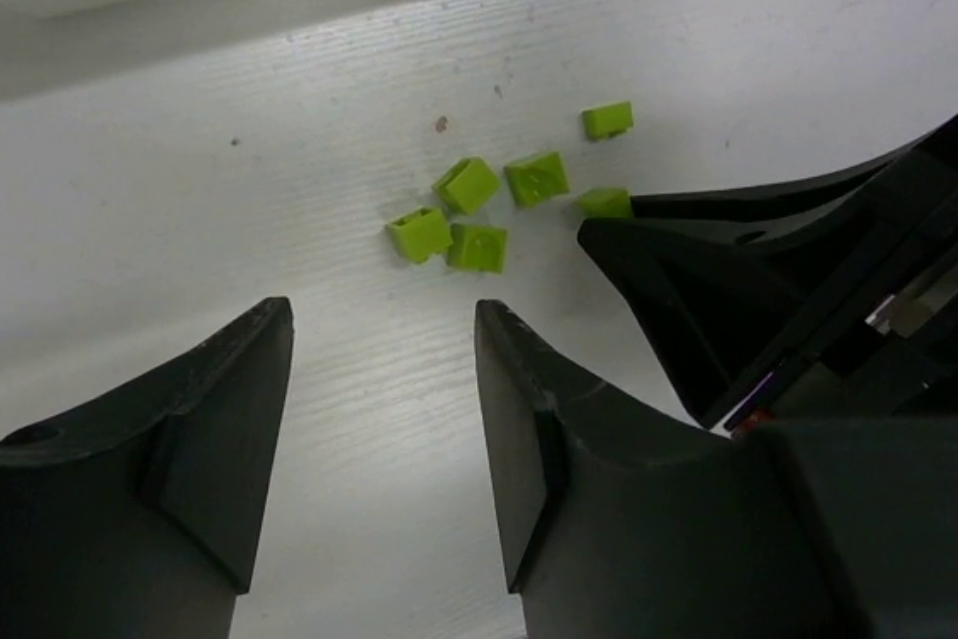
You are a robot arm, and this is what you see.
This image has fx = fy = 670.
[request] If the photo were rotated 180 degrees, which side of the bright green brick at column 420, row 235 would the short green brick at column 605, row 121 be on, right or left?
[reply] left
[request] If the image is given a quarter turn clockwise, would the short green brick at column 605, row 121 end up below or above the bright green brick at column 420, row 235?
[reply] below
